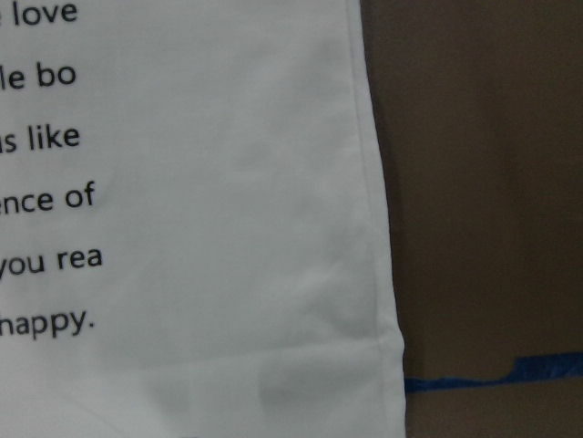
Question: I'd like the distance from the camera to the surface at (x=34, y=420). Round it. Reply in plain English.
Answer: The depth is 16cm.

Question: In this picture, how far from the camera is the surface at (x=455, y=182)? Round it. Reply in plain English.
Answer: About 16cm from the camera.

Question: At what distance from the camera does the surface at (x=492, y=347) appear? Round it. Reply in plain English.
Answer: I'd say 16cm.

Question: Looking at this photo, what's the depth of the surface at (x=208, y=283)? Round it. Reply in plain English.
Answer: It's about 16cm away.

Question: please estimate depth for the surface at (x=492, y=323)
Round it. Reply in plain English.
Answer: Estimated at 16cm.

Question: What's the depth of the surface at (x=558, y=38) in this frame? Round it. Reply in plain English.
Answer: Looks like 16cm.

